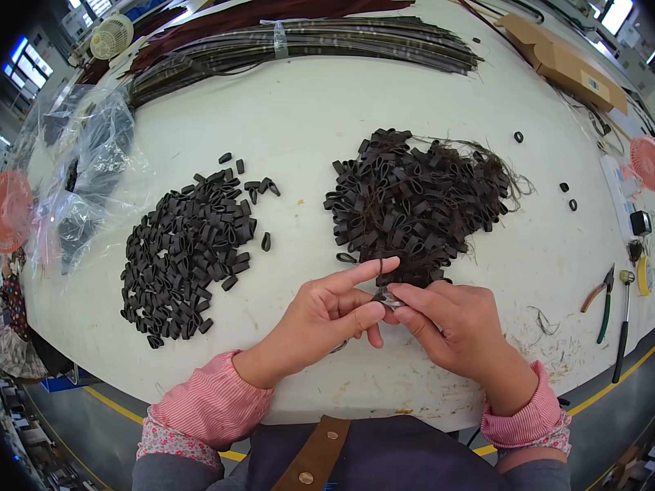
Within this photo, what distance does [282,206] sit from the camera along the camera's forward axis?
32.5 centimetres

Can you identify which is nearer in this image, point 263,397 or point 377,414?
point 263,397

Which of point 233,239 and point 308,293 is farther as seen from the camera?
point 233,239

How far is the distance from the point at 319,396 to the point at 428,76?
0.551 m

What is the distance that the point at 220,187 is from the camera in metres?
0.333

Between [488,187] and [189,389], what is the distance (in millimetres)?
428

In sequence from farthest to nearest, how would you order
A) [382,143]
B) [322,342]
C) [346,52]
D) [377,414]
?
[346,52] > [382,143] > [377,414] > [322,342]

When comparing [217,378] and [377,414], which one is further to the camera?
[377,414]

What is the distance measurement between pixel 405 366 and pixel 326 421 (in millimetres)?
114

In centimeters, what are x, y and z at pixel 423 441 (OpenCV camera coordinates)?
(9.4, 20.2, 18.5)

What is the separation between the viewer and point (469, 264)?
28.1 centimetres

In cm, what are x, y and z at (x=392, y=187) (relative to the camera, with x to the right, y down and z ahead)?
(7.7, -7.0, 29.0)

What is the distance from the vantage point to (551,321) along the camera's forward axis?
25.0cm

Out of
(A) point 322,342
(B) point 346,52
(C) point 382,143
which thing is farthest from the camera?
(B) point 346,52

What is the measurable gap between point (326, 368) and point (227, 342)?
0.130 meters

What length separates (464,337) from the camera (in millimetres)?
172

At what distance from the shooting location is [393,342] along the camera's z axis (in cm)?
26.9

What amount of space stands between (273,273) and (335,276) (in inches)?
4.27

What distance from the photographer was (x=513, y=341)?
0.250m

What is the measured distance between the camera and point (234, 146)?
35.9cm

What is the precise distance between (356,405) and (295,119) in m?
0.414

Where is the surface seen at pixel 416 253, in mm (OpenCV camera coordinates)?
(96, 9, 261)

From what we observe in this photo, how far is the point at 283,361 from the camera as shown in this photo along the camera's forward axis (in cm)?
19.8
